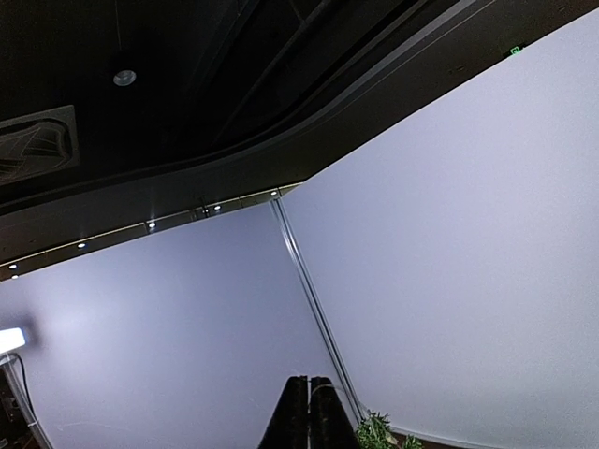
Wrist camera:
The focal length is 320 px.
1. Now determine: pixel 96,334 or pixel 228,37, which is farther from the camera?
pixel 228,37
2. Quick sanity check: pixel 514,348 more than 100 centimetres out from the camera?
no
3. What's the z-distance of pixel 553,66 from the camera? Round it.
~38 centimetres
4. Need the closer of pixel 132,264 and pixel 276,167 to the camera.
pixel 132,264
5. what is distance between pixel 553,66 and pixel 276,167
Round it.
~366 centimetres
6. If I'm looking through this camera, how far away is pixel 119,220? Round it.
~335 centimetres
